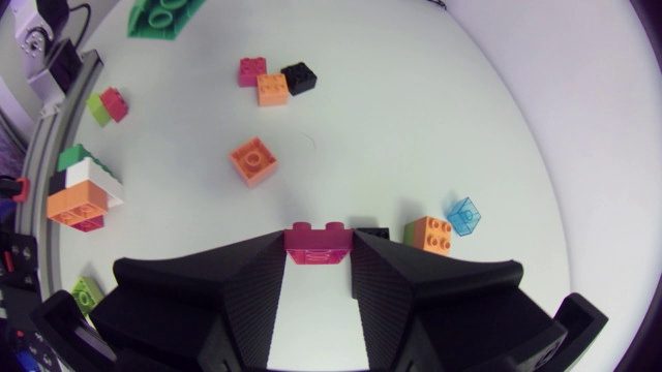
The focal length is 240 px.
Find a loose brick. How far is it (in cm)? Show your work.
Location: (253, 160)
Edge pixels: (238, 171), (269, 150)
Size in the image = √((269 − 238)² + (171 − 150)²) = 37 px
Physical size ≈ 3.3 cm
Distance = focal length × physical size ÷ size in the image = 240 × 3.3 ÷ 37 = 21.4 cm
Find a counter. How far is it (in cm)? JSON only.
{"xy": [414, 124], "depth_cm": 28.8}
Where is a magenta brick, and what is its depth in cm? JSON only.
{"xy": [319, 244], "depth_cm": 10.1}
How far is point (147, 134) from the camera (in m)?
0.201
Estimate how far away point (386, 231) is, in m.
0.198
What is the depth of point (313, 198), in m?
0.218
